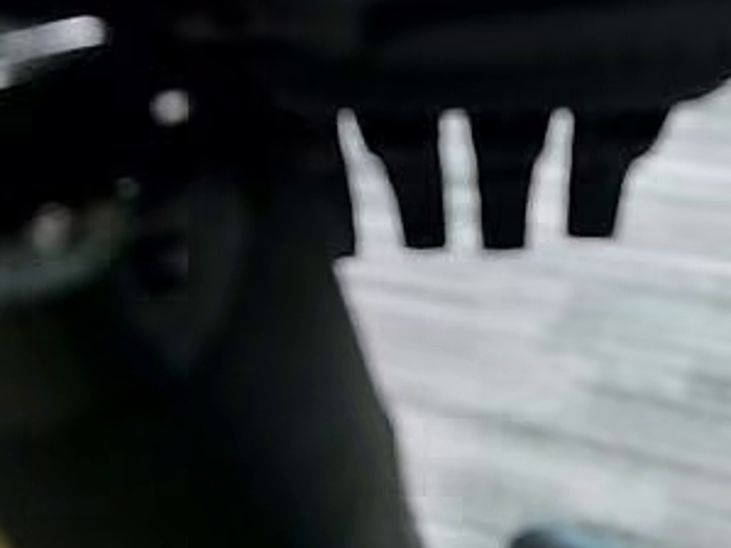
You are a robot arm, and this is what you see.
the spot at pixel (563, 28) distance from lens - 5.3 cm
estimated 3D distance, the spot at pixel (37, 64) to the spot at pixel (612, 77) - 4.4 cm
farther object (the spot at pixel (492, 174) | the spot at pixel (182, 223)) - the spot at pixel (492, 174)
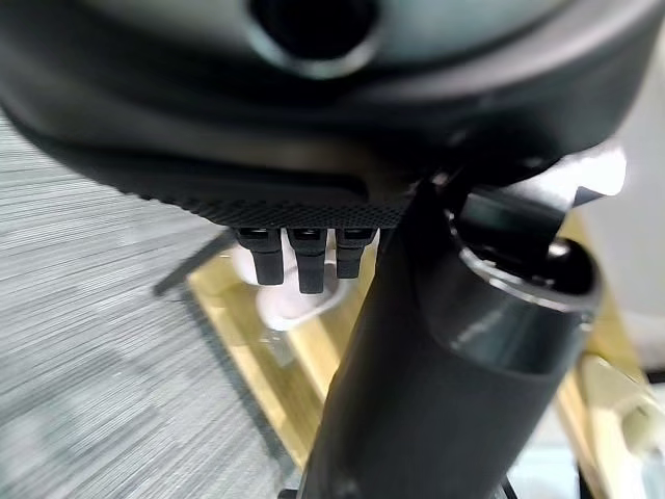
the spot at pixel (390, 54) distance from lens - 4.7 cm
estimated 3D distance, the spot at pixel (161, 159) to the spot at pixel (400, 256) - 5.1 cm
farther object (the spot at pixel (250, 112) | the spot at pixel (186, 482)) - the spot at pixel (186, 482)
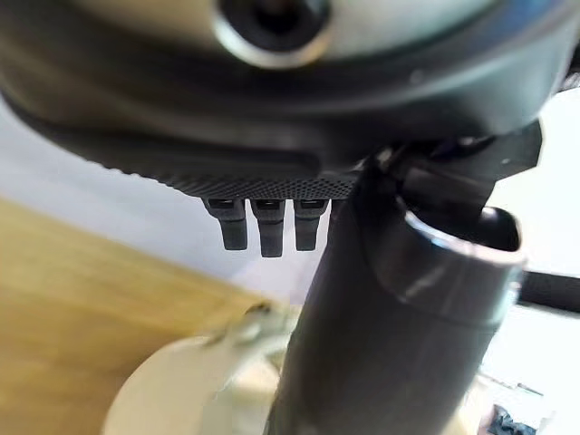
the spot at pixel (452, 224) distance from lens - 6.1 cm
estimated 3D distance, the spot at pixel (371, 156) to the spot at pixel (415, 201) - 1.4 cm
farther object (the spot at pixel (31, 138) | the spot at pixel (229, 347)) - the spot at pixel (31, 138)
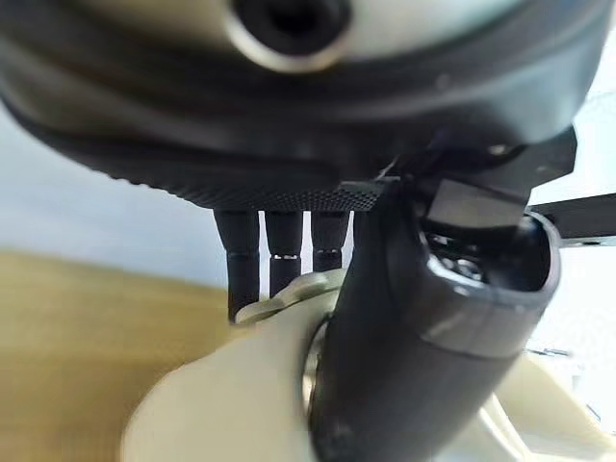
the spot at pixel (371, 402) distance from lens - 6.4 cm
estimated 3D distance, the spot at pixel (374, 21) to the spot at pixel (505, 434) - 11.3 cm
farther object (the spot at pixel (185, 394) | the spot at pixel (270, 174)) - the spot at pixel (185, 394)
